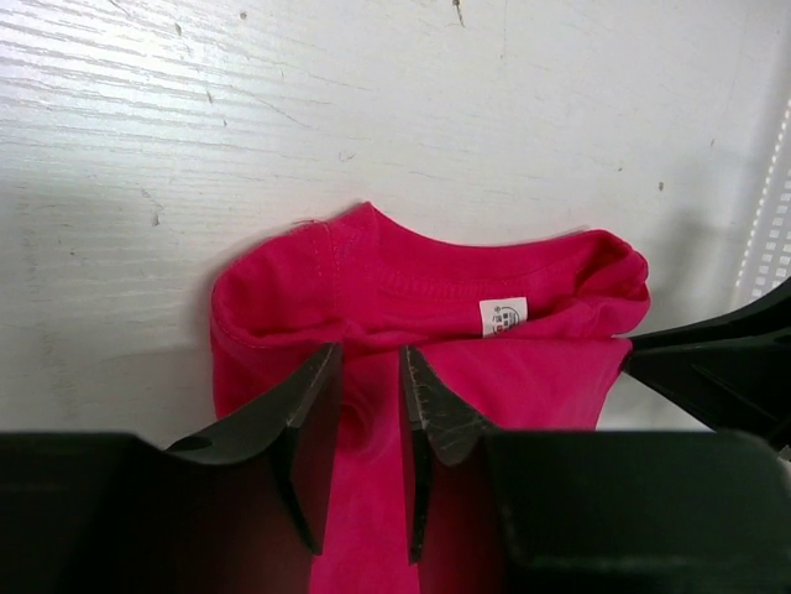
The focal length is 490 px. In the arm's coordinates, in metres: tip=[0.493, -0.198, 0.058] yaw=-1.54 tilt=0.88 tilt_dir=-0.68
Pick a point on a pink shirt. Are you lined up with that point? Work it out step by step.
Pink shirt: at (359, 281)
Spot straight below the gripper: (323, 334)
Offset right in the picture: about 0.019 m
Offset up in the picture: about 0.015 m
Picture right, in the arm's axes = (cos(yaw), sin(yaw)) = (cos(-1.54), sin(-1.54)) = (0.031, -1.000)
Picture up, in the arm's axes = (-sin(yaw), cos(yaw)) = (1.000, 0.031)
Move = offset right * picture right + offset up * picture up = 0.019 * (0.031, -1.000) + 0.015 * (1.000, 0.031) = (0.016, -0.019) m
Goal = tip + move = (0.493, -0.198) + (0.016, -0.019) = (0.509, -0.217) m
Length of the move = sqrt(0.016^2 + (-0.019)^2) = 0.025 m
Lined up (within 0.02 m)? 0.025 >= 0.02, so no
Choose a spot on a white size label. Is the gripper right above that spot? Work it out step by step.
White size label: at (501, 314)
Spot straight below the gripper: (323, 334)
Offset right in the picture: about 0.102 m
Offset up in the picture: about -0.012 m, after correcting for the viewing angle (in raw pixels, the point is above the landing spot)
Picture right, in the arm's axes = (cos(yaw), sin(yaw)) = (cos(-1.54), sin(-1.54)) = (0.031, -1.000)
Picture up, in the arm's axes = (-sin(yaw), cos(yaw)) = (1.000, 0.031)
Move = offset right * picture right + offset up * picture up = 0.102 * (0.031, -1.000) + (-0.012) * (1.000, 0.031) = (-0.009, -0.102) m
Goal = tip + move = (0.493, -0.198) + (-0.009, -0.102) = (0.484, -0.300) m
Length of the move = sqrt((-0.009)^2 + (-0.102)^2) = 0.102 m
Lined up (within 0.02 m)? 0.102 >= 0.02, so no
